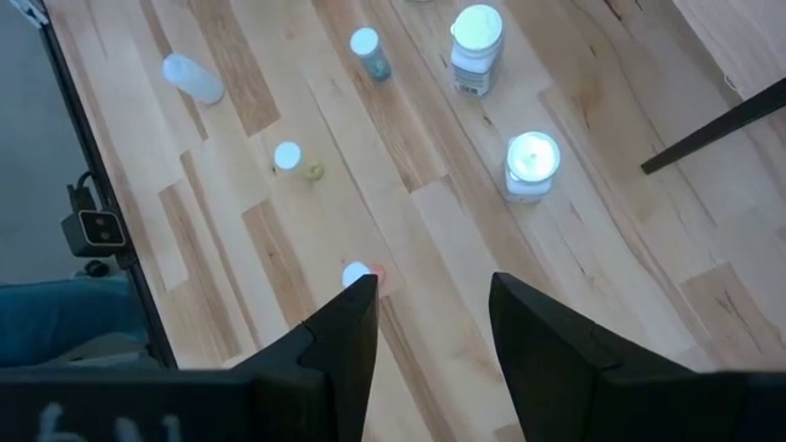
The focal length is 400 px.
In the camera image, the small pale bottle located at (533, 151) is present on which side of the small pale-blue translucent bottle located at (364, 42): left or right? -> Right
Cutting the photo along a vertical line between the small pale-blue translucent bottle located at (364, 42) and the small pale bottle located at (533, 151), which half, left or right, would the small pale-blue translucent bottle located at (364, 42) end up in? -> Left
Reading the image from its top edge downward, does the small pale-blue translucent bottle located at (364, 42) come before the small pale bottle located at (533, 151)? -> Yes
